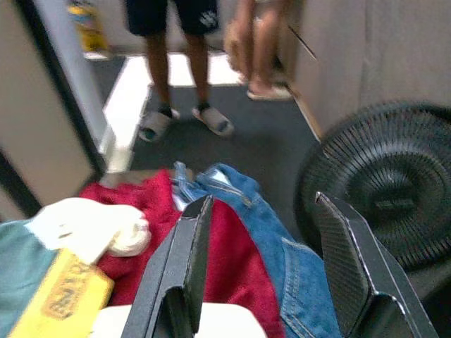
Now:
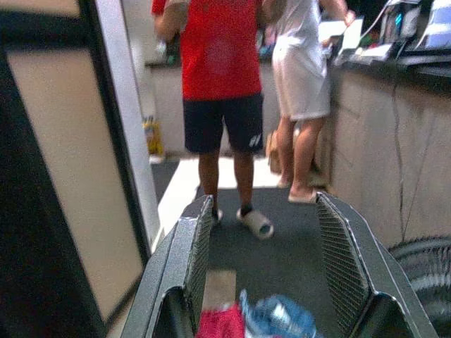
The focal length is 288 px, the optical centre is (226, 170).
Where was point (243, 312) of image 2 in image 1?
[179, 179]
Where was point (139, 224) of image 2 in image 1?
[80, 122]
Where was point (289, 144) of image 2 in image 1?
[249, 33]
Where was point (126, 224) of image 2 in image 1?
[62, 120]
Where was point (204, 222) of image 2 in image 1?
on the gripper
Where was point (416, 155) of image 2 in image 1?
[384, 29]
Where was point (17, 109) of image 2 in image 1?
out of view
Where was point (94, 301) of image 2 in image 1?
[35, 201]
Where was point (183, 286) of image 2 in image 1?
on the gripper
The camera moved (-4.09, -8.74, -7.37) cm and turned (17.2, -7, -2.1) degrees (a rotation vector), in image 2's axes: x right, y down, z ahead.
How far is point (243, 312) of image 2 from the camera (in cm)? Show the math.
In image 1: (179, 179)
Lens distortion: small
With the camera's turn undone = (179, 179) rotated by (-17.2, 7, 2.1) degrees = (211, 267)
Shift in y = 267 − 312 = -45 px
Pixels from centre = 267 − 170 = 97 px
Depth = (focal length × move down − pixels from centre × move ahead) ÷ shift = (288 × (-8.74) − 97 × (-7.37)) ÷ (-45) = (-2517.12 − (-714.89)) ÷ (-45) = -1802.23 ÷ (-45) = 40.0 cm
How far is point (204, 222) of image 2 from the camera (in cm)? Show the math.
In image 1: it moves with the camera, so can't triangulate
Depth ≈ 9.1 cm
